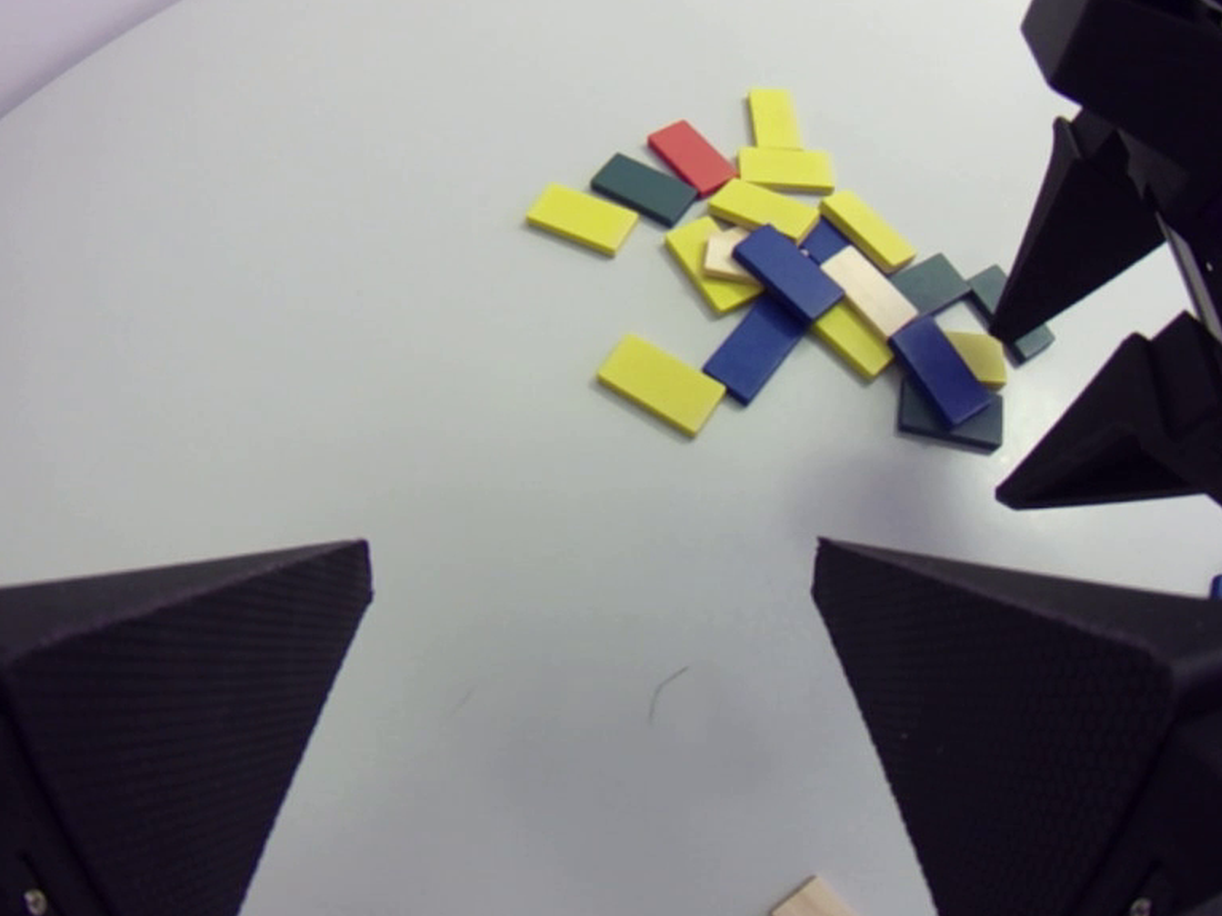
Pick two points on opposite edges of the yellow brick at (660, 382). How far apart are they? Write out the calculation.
Physical span ≈ 4.2 cm
Endpoints: (612, 353), (711, 414)
Apparent span = sqrt((711 - 612)^2 + (414 - 353)^2) = 116 px
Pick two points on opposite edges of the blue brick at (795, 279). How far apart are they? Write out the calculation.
Physical span ≈ 4.1 cm
Endpoints: (749, 235), (827, 310)
Apparent span = sqrt((827 - 749)^2 + (310 - 235)^2) = 108 px
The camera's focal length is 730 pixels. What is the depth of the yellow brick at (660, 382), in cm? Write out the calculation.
Distance from the camera = focal length * physical span / apparent span = 730 * 4.2 / 116 = 26.4 cm
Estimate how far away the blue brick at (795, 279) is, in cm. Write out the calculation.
Distance from the camera = focal length * physical span / apparent span = 730 * 4.1 / 108 = 27.7 cm
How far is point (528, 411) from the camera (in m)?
0.26
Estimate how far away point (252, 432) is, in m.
0.26
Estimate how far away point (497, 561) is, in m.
0.23
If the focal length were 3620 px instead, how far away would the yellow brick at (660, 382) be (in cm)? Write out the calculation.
Distance from the camera = focal length * physical span / apparent span = 3620 * 4.2 / 116 = 131.1 cm
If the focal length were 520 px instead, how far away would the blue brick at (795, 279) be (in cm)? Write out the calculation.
Distance from the camera = focal length * physical span / apparent span = 520 * 4.1 / 108 = 19.7 cm
